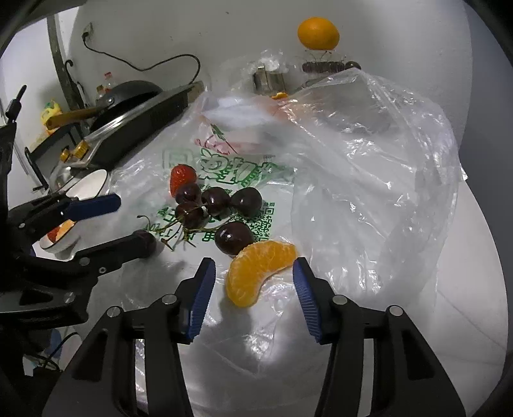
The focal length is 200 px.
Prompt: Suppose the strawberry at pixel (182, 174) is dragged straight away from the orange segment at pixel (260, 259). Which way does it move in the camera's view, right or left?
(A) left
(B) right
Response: (A)

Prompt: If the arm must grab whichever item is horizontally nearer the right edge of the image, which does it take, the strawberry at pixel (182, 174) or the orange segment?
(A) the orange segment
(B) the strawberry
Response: (A)

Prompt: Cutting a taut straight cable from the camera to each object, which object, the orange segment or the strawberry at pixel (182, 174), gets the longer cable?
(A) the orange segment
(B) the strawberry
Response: (B)

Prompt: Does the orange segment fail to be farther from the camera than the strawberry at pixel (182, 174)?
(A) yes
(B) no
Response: (A)

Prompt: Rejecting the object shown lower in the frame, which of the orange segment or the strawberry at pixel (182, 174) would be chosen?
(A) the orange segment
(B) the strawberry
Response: (B)

